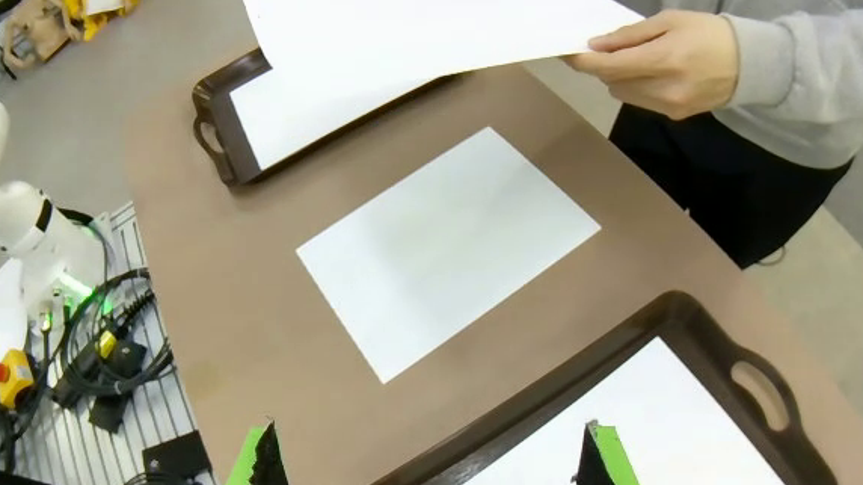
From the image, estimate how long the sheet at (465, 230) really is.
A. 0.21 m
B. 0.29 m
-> B. 0.29 m
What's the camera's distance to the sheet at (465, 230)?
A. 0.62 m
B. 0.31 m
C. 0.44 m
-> A. 0.62 m
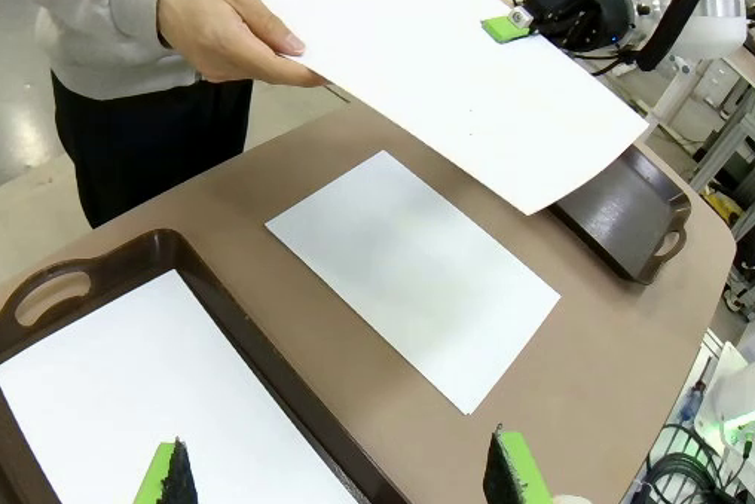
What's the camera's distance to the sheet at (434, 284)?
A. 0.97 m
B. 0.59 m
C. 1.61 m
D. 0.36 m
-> B. 0.59 m
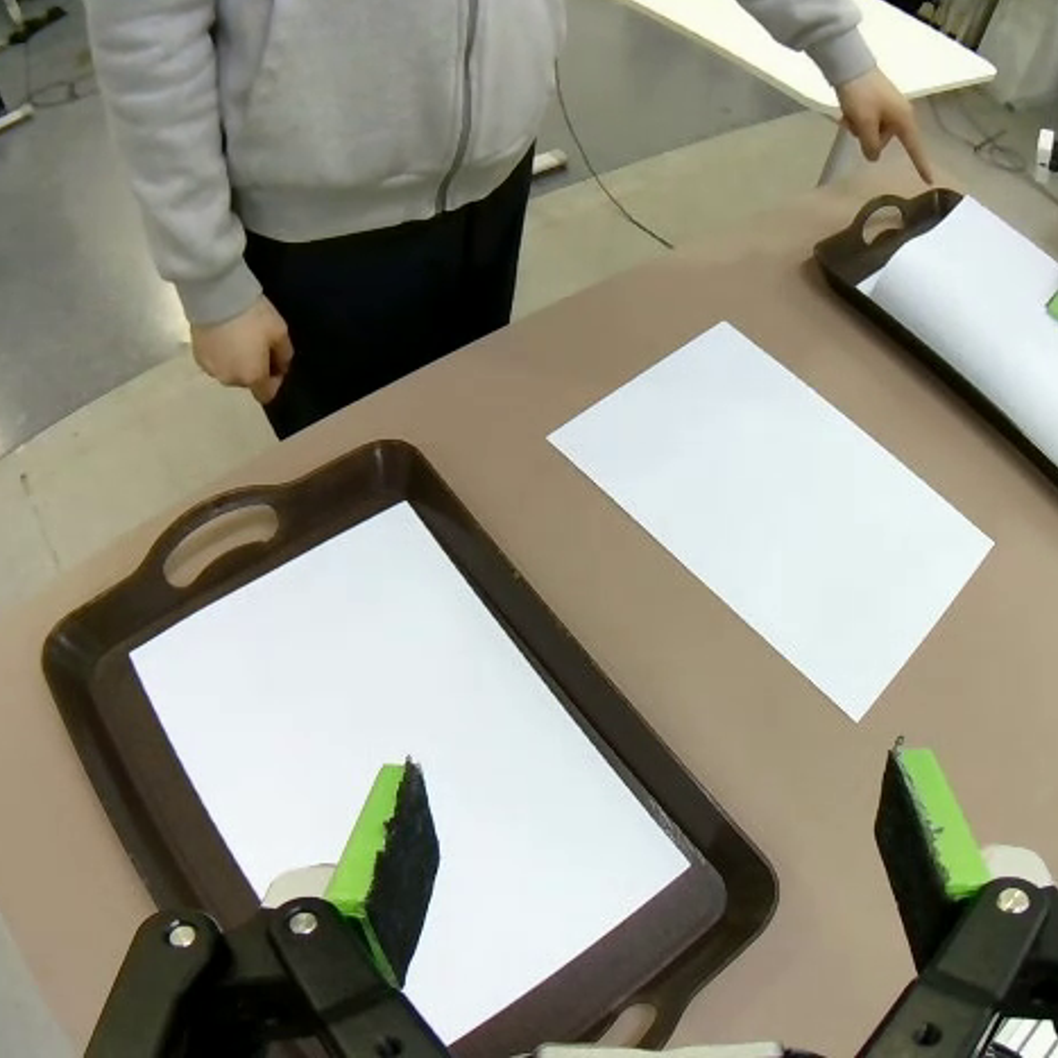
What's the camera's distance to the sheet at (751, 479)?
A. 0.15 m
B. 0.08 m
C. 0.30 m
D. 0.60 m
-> D. 0.60 m
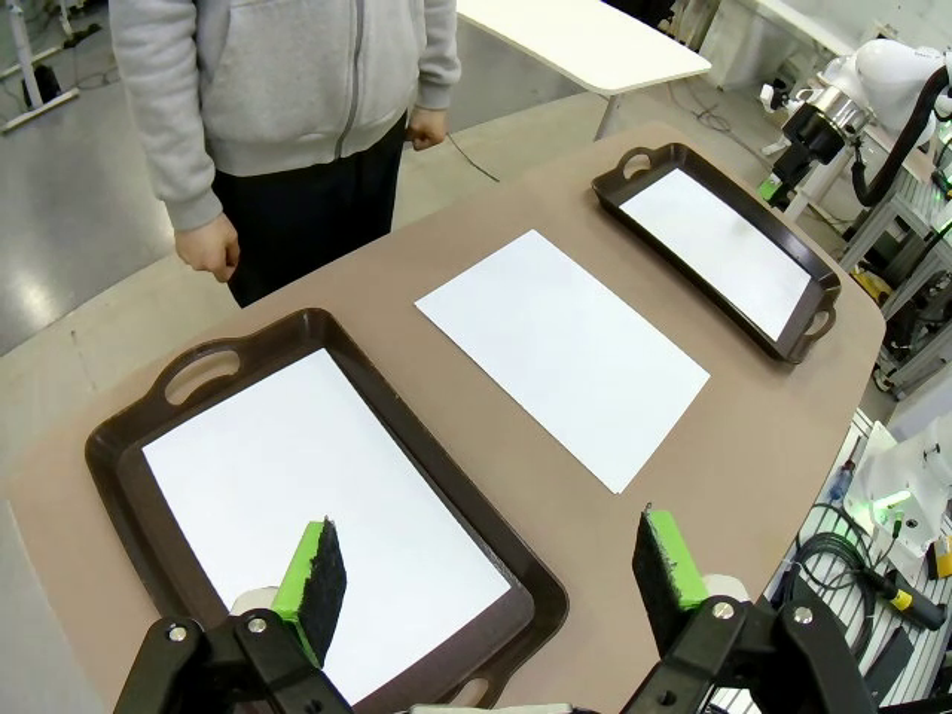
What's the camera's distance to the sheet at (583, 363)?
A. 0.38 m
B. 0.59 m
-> B. 0.59 m
